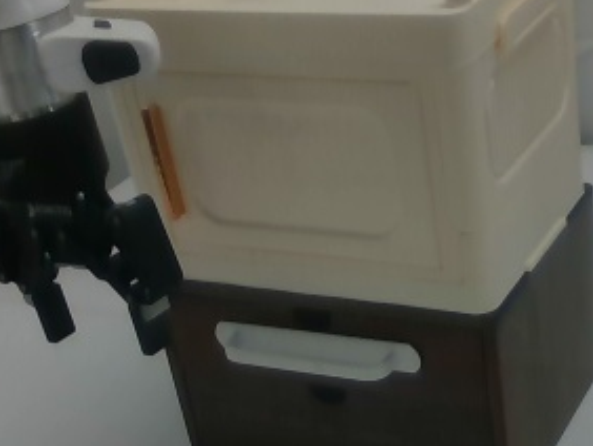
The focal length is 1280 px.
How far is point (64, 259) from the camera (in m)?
0.82
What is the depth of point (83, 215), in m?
0.79
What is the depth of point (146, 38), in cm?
75.3
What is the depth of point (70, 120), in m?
0.77
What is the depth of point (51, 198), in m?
0.78
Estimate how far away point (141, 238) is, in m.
0.78
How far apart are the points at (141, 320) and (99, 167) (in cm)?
9.9
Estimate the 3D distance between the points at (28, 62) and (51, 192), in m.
0.08
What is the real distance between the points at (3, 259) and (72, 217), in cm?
8.8
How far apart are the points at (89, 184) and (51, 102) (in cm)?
5.3
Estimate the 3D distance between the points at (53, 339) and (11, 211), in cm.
9.5
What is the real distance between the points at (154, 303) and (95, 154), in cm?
9.9
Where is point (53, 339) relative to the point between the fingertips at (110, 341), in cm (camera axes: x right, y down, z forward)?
-4.3, -0.2, 1.6
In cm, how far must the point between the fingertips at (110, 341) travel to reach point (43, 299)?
5.5
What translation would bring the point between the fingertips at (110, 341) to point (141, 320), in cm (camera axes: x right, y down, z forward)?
3.0, -1.1, -4.5
